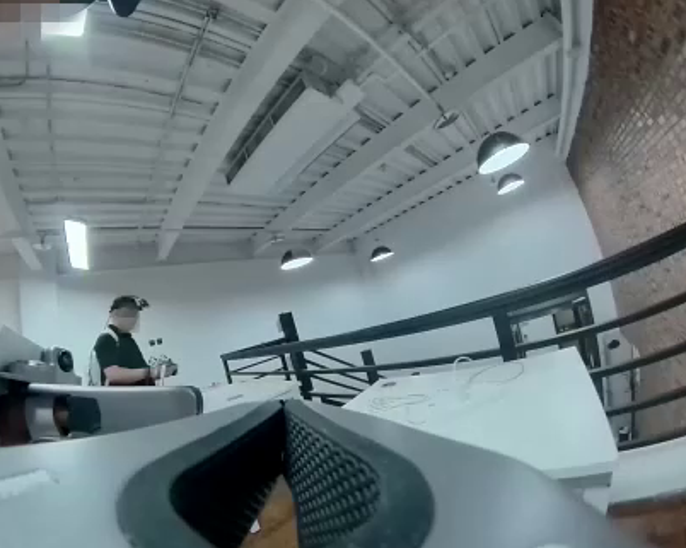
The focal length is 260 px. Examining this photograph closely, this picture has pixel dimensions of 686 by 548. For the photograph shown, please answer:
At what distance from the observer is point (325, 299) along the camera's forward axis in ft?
19.735

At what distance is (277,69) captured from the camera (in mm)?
1371

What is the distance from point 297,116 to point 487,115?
9.817 ft

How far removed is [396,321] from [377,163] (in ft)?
7.784

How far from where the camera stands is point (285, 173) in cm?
259.7

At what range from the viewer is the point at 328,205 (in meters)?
4.661

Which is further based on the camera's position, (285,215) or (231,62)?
(285,215)

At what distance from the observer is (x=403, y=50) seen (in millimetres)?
1845

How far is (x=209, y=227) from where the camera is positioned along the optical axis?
3.738 m

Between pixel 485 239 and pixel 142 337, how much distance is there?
6.770 m

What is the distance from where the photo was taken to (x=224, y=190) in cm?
293.8

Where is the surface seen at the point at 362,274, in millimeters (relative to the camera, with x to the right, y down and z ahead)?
(541, -1, 7115)

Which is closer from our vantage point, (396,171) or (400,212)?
(396,171)

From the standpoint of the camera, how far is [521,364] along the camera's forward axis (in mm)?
827

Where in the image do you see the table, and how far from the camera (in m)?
(497, 402), 0.636 m

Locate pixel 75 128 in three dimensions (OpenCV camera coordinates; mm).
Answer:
(-1999, -1177, 1164)

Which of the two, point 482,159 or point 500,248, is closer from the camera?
point 482,159

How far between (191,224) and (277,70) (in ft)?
9.278
